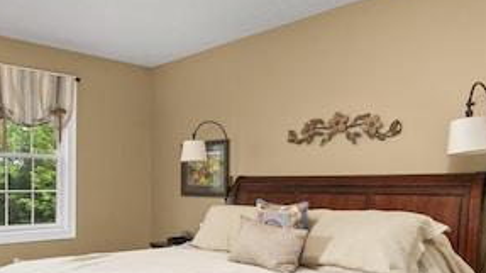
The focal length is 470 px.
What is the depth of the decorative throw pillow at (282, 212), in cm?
298.8
